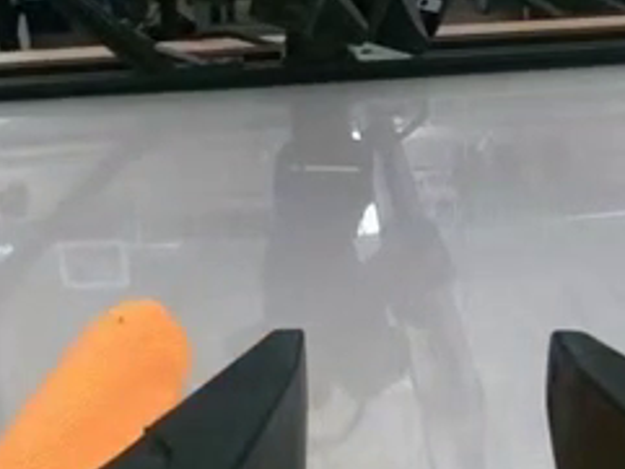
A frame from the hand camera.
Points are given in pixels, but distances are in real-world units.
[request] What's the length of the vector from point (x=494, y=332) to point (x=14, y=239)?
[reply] That's roughly 28 cm.
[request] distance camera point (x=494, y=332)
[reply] It's 38 cm away.
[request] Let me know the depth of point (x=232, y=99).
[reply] Looks like 71 cm.
